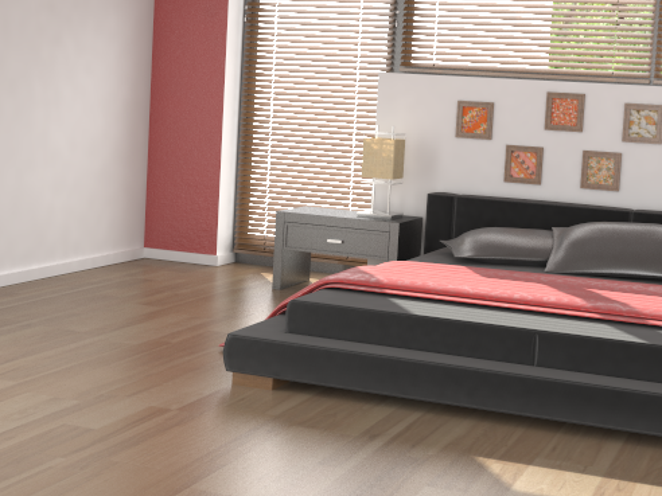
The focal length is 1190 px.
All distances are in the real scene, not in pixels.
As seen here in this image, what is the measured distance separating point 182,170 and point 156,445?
3.81 m

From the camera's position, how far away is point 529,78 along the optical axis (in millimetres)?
6565

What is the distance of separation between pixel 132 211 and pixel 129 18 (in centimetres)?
115

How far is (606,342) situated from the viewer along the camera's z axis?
395 cm

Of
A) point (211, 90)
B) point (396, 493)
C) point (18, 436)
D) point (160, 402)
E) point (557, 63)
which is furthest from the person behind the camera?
point (211, 90)

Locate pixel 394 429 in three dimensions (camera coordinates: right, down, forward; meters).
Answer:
(0.21, 0.58, 3.87)

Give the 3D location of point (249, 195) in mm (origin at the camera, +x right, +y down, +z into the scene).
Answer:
(-493, -320, 7257)

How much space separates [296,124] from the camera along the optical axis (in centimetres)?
709

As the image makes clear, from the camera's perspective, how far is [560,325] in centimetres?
413

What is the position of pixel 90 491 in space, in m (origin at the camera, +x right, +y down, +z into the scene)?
(-0.62, 0.63, 3.15)

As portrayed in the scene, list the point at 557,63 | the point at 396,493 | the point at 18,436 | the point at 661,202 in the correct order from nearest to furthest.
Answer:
1. the point at 396,493
2. the point at 18,436
3. the point at 661,202
4. the point at 557,63

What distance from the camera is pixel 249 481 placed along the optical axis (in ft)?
10.8

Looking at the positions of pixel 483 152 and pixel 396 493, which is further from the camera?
pixel 483 152

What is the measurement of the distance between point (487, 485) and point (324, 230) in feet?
10.1

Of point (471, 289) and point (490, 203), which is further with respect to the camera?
point (490, 203)

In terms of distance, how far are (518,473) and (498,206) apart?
288cm

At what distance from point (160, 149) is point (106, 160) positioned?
0.46m

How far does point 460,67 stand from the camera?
21.9 feet

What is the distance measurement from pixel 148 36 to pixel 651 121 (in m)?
3.02

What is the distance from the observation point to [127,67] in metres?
6.97

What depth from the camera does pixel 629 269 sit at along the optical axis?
5314mm

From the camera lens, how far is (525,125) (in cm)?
629

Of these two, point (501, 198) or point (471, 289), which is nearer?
point (471, 289)
